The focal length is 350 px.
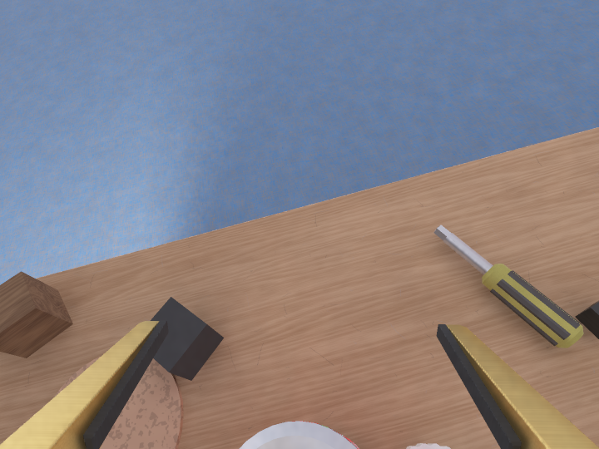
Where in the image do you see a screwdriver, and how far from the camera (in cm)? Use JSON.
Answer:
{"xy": [519, 295], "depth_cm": 22.9}

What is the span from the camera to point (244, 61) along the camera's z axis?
176.0 cm

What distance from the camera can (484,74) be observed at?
4.815 ft

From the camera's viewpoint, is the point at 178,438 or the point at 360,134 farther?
the point at 360,134

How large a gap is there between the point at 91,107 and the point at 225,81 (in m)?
0.677

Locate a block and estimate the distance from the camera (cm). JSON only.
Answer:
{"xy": [185, 341], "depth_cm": 22.7}

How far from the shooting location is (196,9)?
2.114 meters

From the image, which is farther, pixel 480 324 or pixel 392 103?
pixel 392 103

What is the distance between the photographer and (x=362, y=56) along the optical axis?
5.397 feet

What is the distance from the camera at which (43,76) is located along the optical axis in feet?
6.383

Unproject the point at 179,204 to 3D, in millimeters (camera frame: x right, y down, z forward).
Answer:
(-455, -77, 1323)

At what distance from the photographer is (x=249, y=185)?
132.5 cm

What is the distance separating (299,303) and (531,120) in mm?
1418

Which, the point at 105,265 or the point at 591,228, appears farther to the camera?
the point at 105,265

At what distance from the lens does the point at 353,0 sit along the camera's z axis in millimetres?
1922

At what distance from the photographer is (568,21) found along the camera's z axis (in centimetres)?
157.6

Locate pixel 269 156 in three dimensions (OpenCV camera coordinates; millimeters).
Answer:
(-117, -269, 1388)

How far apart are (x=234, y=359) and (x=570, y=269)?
25.2cm

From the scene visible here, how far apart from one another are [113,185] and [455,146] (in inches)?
52.89
